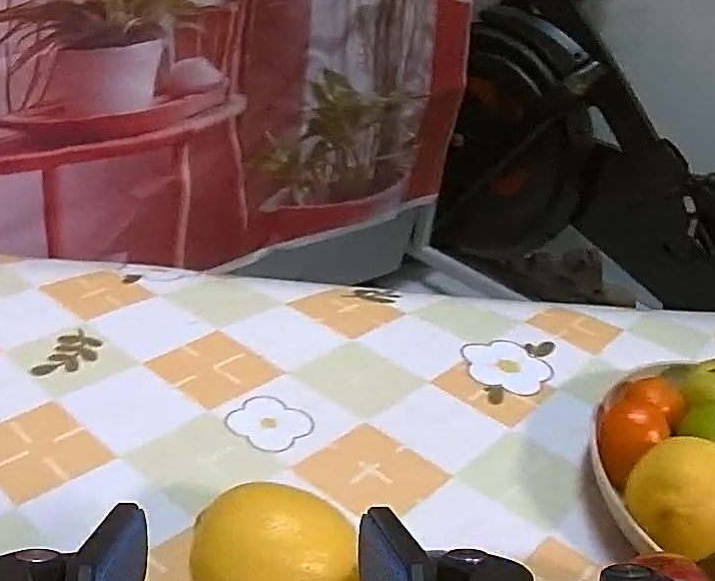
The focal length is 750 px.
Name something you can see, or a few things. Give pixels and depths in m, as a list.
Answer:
- small lemon [276, 556]: 0.240 m
- large lemon [685, 496]: 0.289 m
- checkered tabletop [24, 411]: 0.347 m

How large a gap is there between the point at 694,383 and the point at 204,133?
2.417 ft

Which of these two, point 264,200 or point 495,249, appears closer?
point 264,200

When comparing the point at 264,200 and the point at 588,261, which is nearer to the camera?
the point at 264,200

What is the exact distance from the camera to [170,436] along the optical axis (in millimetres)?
351

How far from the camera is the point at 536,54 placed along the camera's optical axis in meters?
1.31

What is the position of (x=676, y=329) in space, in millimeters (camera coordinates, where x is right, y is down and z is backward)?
(240, 25, -527)

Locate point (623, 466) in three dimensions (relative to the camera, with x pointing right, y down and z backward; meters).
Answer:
(0.132, 0.083, -0.344)

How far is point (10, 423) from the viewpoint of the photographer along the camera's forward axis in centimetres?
33.7

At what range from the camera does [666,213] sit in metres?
1.27

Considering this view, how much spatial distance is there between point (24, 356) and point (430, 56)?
3.338 feet

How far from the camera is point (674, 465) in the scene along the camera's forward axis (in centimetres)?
29.8

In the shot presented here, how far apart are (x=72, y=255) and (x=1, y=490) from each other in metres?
0.62

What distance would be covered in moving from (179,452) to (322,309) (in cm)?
16.3

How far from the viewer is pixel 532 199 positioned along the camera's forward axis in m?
1.43

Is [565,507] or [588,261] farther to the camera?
[588,261]

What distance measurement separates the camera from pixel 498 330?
0.48m

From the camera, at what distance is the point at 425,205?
4.735 feet
